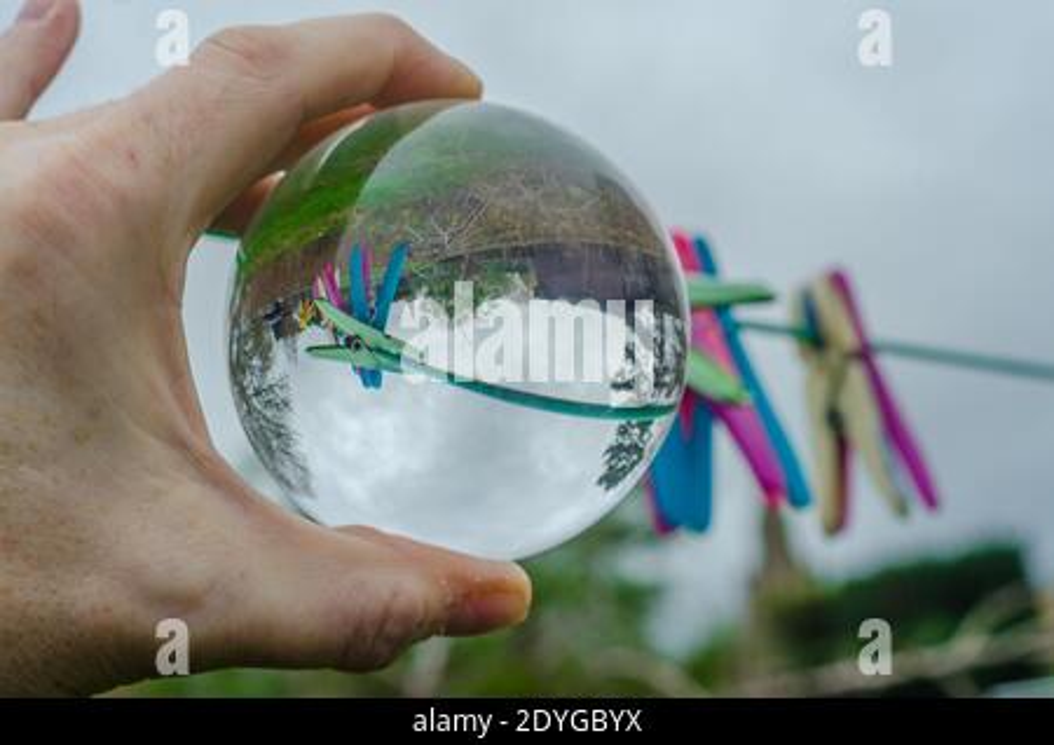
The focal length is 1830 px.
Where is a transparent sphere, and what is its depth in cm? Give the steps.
Pixel: (455, 331)
Edges: (244, 237), (666, 425)
Size in the image = √((666 - 244)² + (425 - 237)²) = 462 px
True size ≈ 7.3 cm
Distance = focal length · true size / size in the image = 1830 · 7.3 / 462 = 28.9 cm
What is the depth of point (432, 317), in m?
0.279
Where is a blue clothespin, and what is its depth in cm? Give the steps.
Pixel: (757, 392)
Edges: (696, 237), (804, 504)
Size in the image = √((804 - 696)² + (504 - 237)²) = 288 px
True size ≈ 7.7 cm
Distance = focal length · true size / size in the image = 1830 · 7.7 / 288 = 48.9 cm
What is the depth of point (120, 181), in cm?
28.5
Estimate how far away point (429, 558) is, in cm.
30.0
